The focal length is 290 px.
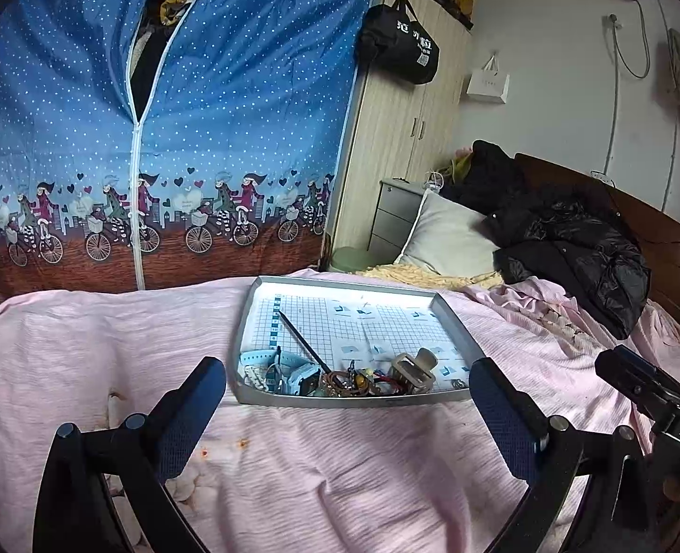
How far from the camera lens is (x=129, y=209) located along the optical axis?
70.2 centimetres

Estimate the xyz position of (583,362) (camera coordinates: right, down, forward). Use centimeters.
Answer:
(45.6, 16.2, 38.1)

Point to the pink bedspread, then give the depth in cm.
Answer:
[343,478], 23.2 cm

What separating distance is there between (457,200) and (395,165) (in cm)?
41.5

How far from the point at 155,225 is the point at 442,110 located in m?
1.432

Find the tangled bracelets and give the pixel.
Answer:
[348,381]

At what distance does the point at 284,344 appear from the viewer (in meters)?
0.393

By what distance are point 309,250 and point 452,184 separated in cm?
66.6

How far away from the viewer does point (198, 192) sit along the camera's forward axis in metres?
0.811

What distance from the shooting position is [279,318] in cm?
44.2

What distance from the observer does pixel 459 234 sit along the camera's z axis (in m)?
0.880

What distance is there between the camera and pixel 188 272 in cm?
91.9

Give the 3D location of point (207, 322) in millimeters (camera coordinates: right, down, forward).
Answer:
(-194, 67, 392)

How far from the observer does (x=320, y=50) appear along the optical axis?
2.653 feet

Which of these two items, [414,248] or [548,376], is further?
[414,248]

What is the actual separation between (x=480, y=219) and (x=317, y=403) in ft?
2.814

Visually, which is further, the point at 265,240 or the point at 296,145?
the point at 265,240

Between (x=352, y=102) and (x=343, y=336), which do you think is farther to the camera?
(x=352, y=102)

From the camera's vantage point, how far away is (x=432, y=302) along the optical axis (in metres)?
0.555
